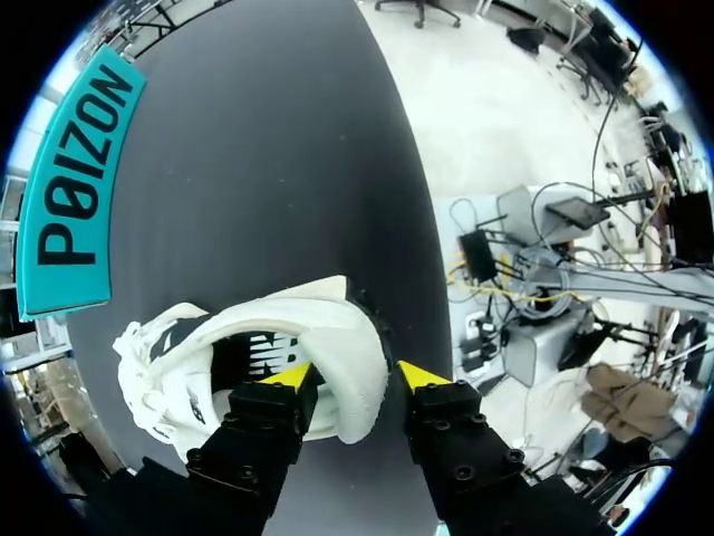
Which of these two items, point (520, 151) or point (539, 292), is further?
point (520, 151)

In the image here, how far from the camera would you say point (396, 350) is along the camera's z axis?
0.189 m

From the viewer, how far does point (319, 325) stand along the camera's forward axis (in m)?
0.097

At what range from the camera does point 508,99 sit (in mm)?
944

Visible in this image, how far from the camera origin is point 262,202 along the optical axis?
184 millimetres

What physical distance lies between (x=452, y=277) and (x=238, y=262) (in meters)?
0.801

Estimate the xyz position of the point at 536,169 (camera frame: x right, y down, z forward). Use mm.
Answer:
(1009, -594, 952)

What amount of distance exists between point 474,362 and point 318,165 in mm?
911

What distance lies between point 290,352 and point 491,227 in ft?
3.010

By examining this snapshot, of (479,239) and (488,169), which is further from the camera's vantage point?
(488,169)

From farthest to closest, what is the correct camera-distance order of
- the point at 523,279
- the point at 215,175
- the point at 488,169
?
the point at 488,169
the point at 523,279
the point at 215,175

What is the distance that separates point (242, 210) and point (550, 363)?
1.039 m

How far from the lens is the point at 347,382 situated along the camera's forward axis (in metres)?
0.076

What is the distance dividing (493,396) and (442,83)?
5.696 feet

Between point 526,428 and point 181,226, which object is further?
point 526,428

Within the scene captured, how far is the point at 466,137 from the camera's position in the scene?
942mm

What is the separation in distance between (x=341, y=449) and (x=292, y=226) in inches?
8.65

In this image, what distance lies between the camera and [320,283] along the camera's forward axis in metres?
0.177

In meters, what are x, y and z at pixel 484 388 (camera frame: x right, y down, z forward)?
(0.619, 0.556, 0.933)

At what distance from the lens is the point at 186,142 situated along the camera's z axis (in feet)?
0.593

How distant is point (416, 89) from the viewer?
3.068ft

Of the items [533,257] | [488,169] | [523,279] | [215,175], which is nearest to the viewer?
[215,175]

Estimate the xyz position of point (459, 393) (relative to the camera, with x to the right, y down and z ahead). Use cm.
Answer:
(3.9, 4.6, 7.6)
